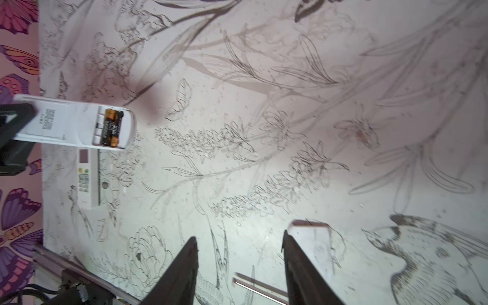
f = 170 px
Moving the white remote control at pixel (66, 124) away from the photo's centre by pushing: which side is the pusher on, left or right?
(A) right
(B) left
(A) right
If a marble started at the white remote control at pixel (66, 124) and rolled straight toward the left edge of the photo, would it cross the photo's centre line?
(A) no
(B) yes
(A) no
